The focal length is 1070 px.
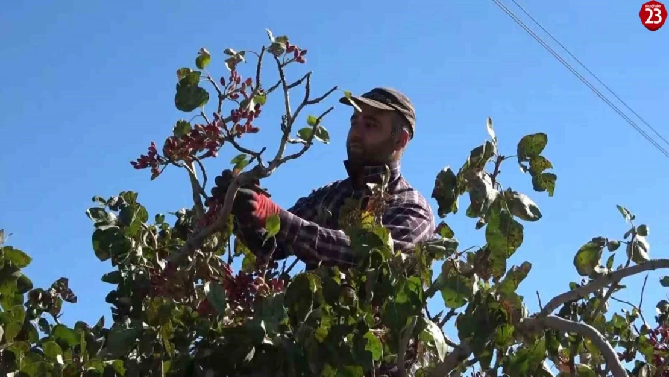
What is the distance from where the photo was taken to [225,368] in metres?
2.36

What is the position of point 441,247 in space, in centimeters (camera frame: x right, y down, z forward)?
(24, 13, 238)

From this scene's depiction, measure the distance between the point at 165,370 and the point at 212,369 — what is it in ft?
0.46

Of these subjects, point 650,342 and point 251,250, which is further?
point 650,342

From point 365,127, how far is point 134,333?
138 cm

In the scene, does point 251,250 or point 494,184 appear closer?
point 494,184

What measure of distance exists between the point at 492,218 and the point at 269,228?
561 millimetres

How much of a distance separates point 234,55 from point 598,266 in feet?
3.46

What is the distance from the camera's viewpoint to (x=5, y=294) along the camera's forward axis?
2732 mm

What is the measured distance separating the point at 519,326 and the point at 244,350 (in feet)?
2.12

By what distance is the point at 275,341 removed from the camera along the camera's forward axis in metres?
2.32

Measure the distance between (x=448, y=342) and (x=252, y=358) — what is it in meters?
0.46

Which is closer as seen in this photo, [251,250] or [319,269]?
[319,269]

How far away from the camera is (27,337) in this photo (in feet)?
9.14

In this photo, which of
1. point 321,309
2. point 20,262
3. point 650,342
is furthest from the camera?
point 650,342

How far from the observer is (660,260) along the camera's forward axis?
2.57m

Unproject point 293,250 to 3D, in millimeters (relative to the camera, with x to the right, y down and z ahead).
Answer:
(-113, 170, 2957)

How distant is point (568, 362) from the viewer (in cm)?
277

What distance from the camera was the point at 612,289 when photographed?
2764 mm

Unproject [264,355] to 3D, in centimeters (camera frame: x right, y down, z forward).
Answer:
(-16, 37, 237)

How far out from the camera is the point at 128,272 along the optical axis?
8.68 feet

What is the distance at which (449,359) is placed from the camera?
7.88 ft

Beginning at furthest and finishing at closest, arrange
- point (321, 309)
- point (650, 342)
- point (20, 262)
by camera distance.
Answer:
1. point (650, 342)
2. point (20, 262)
3. point (321, 309)
